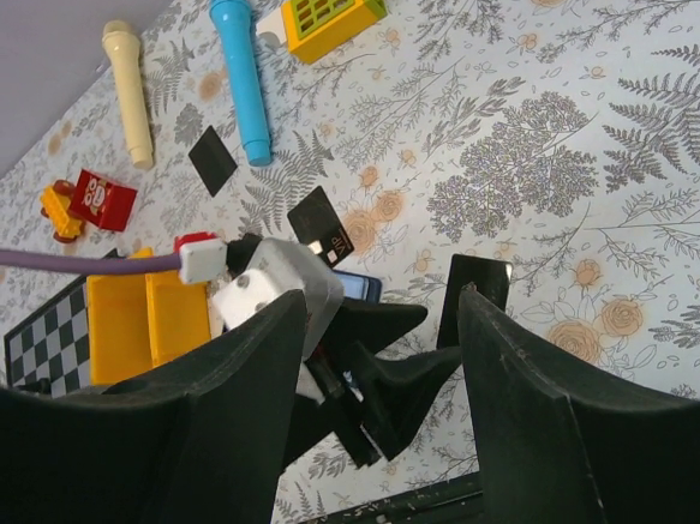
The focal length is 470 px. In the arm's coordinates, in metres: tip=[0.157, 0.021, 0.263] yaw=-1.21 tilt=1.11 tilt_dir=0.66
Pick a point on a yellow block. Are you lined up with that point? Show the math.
Yellow block: pixel (358, 17)
Going straight down, the gripper lands at: (546, 312)
Gap right in the picture ~ -0.165 m
Gap up in the picture ~ 0.297 m
Picture right, in the arm's axes = (cos(yaw), sin(yaw)) = (cos(-1.21), sin(-1.21)) = (0.353, -0.936)
Picture up, in the arm's axes = (-sin(yaw), cos(yaw)) = (0.936, 0.353)
Move = gap right * picture right + gap up * picture up = -0.165 * (0.353, -0.936) + 0.297 * (0.936, 0.353) = (0.220, 0.259) m
Target = tip + move = (0.157, 0.021) + (0.220, 0.259) = (0.377, 0.280) m
Length of the move = sqrt(0.220**2 + 0.259**2) = 0.340 m
Lined up (within 0.02 m)? 0.340 >= 0.02, so no
